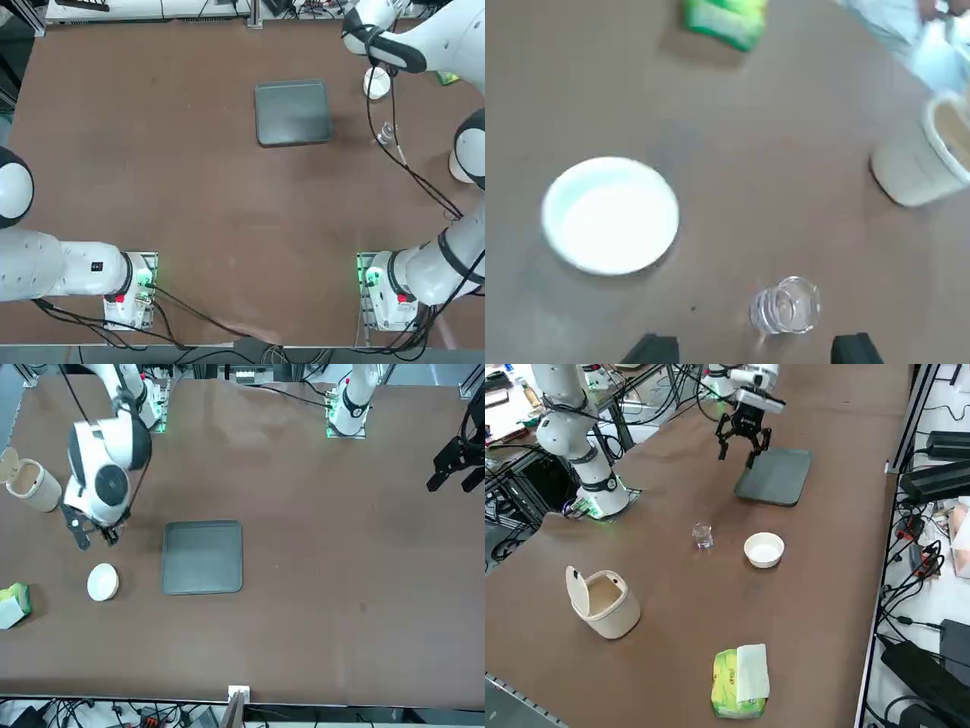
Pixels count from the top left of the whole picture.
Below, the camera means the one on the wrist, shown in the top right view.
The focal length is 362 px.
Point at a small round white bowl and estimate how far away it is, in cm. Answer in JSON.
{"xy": [610, 214], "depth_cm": 38.7}
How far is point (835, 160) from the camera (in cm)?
57.3
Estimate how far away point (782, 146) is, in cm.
53.4
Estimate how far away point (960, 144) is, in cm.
55.6
